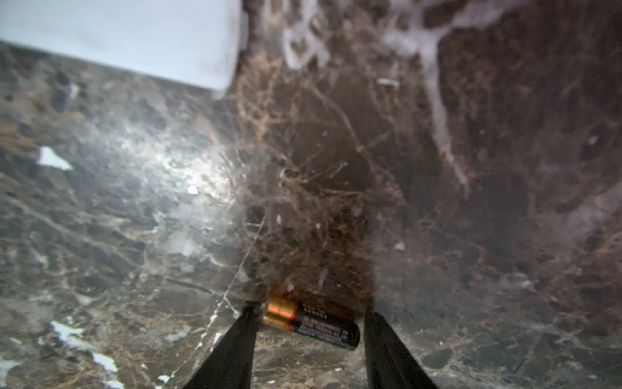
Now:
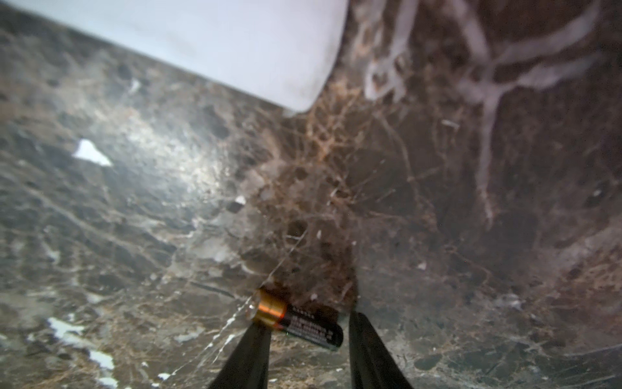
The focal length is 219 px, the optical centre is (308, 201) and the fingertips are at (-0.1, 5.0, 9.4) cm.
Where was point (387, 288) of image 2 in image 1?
[368, 274]
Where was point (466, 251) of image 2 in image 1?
[447, 225]
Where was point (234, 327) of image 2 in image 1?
[218, 324]
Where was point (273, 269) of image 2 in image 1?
[242, 260]
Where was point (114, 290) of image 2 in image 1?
[100, 291]
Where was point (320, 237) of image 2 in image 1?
[280, 222]
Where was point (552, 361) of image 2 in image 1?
[596, 355]
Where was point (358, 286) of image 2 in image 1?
[334, 273]
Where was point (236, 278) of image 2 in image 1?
[208, 272]
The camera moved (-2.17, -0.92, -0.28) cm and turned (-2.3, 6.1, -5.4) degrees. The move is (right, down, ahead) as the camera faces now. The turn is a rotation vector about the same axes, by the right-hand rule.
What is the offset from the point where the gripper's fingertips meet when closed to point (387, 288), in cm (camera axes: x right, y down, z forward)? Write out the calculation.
Same point in image 1: (368, 274)
Lens distortion: small
Corrected for the turn = (368, 274) rotated by (2.3, -6.1, 5.4) degrees = (337, 267)
Shift in x = 337 - 387 = -50 px
Pixels from centre = 337 - 308 = 29 px
Depth = (focal length * move right - pixels from centre * move ahead) / shift = (219 * (-2.17) - 29 * (-0.28)) / (-50) = (-475.23 - (-8.12)) / (-50) = -467.11 / (-50) = 9.3 cm
Right of the camera ~ 3.4 cm
Down from the camera ~ 3.5 cm
From the fingertips = (right, down, depth) - fingertips = (3.4, 3.5, 9.3) - (-0.1, 5.0, 9.4) = (3.5, -1.5, -0.1) cm
Is that point where the fingertips would close? maybe
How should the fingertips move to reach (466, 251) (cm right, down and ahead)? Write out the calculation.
Same point in image 1: (447, 225)
Lens distortion: small
Corrected for the turn = (447, 225) rotated by (2.3, -6.1, 5.4) degrees = (414, 226)
Shift in x = 414 - 466 = -52 px
Pixels from centre = 414 - 308 = 106 px
Depth = (focal length * move right - pixels from centre * move ahead) / shift = (219 * (-2.17) - 106 * (-0.28)) / (-52) = (-475.23 - (-29.68)) / (-52) = -445.55 / (-52) = 8.6 cm
Right of the camera ~ 6.2 cm
Down from the camera ~ 1.8 cm
From the fingertips = (right, down, depth) - fingertips = (6.2, 1.8, 8.6) - (-0.1, 5.0, 9.4) = (6.3, -3.2, -0.8) cm
Is that point where the fingertips would close? no
